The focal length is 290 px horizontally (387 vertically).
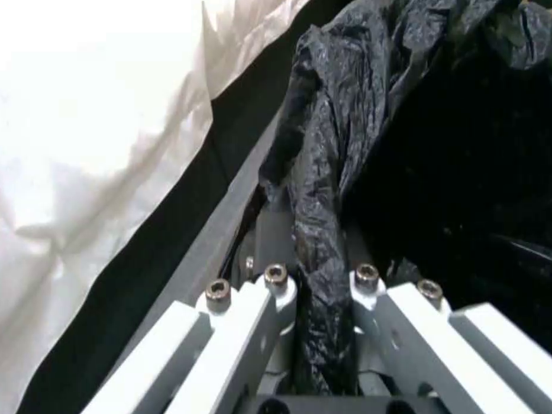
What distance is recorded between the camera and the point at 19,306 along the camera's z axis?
0.717ft

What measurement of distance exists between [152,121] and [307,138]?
0.235m

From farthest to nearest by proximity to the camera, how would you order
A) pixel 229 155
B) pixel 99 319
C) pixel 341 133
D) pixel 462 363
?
pixel 229 155, pixel 99 319, pixel 341 133, pixel 462 363

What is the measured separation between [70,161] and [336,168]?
23.4 centimetres

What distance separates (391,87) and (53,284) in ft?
0.934

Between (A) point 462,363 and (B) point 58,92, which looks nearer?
(A) point 462,363

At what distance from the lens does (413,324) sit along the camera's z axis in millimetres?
71

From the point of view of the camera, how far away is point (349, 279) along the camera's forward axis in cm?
9.3

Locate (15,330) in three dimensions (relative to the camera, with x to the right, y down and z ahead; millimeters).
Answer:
(-201, 71, 218)

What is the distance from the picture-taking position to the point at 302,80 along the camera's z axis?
0.390 ft

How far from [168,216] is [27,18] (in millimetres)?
212

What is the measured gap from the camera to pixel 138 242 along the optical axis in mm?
341

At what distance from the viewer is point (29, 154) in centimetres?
21.4

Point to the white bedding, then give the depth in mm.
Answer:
(70,112), 233 mm

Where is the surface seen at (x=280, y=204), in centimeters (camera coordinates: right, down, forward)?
(0.2, -0.1, 11.9)

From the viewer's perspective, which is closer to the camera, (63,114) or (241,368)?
(241,368)

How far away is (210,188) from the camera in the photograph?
0.459m

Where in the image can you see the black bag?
(466, 172)

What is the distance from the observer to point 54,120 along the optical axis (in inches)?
8.86
